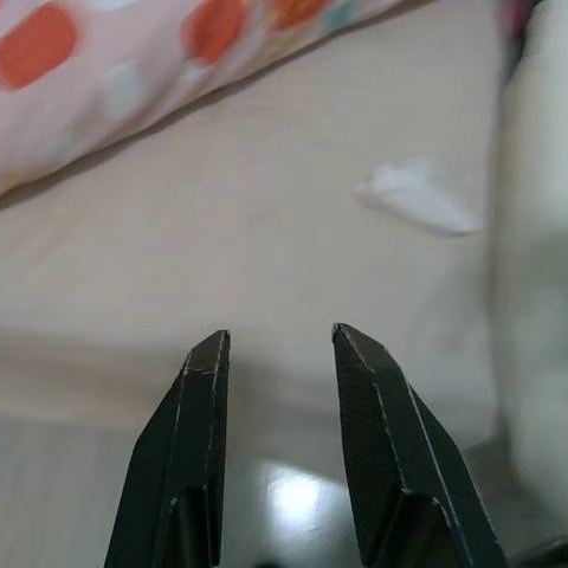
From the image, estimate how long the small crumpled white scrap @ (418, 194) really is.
8.4 centimetres.
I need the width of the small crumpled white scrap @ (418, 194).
4.5 centimetres.
